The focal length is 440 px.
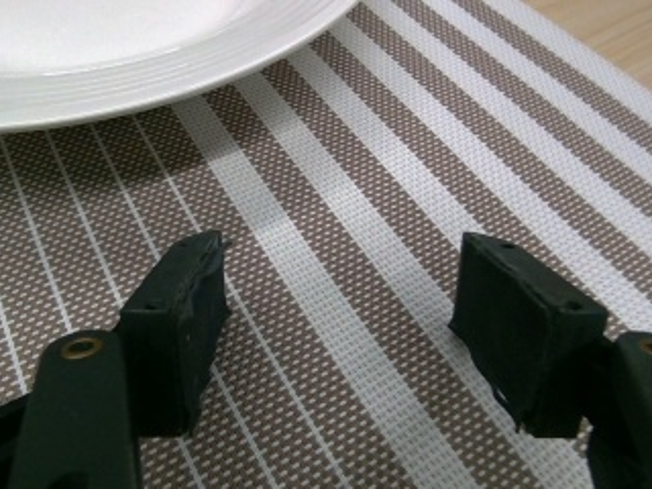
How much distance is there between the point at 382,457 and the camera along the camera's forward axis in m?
0.09

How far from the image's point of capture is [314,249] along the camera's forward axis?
11.9 cm

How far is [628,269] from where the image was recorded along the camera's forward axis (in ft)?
0.40

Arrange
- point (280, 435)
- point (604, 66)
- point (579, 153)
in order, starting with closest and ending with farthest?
point (280, 435) < point (579, 153) < point (604, 66)

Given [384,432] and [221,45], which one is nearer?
[384,432]

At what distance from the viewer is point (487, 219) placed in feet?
0.42

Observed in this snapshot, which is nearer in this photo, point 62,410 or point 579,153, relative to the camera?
point 62,410

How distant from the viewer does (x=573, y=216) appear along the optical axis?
0.13 meters

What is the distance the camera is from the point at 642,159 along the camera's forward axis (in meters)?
0.14

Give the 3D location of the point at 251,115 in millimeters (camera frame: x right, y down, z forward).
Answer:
(-24, -42, 142)

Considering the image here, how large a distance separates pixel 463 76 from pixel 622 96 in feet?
0.18

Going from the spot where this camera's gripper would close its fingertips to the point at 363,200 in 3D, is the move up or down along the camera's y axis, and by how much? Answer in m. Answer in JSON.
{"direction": "up", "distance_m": 0.020}

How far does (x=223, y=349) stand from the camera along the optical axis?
0.338ft

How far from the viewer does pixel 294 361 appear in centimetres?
10.3

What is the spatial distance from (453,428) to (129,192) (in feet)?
0.34

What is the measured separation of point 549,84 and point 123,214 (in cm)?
15.0

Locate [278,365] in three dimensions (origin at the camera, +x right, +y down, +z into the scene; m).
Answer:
(-0.011, 0.028, 0.102)

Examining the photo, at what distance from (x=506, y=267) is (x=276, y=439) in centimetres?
5.9

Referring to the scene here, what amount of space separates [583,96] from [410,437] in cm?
13.4

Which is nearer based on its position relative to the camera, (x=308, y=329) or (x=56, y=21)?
(x=308, y=329)

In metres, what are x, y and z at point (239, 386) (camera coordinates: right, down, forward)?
(-0.020, 0.032, 0.099)

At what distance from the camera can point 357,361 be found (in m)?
0.10

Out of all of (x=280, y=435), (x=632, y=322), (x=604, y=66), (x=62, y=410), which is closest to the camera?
(x=62, y=410)

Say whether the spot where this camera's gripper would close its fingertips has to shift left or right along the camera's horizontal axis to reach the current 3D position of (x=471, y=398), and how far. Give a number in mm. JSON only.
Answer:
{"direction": "right", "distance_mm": 29}

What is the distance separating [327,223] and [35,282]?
7.7cm

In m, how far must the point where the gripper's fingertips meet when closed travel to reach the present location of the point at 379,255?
0.01

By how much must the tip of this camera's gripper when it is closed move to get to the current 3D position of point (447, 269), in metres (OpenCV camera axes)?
(0.028, -0.001, 0.005)
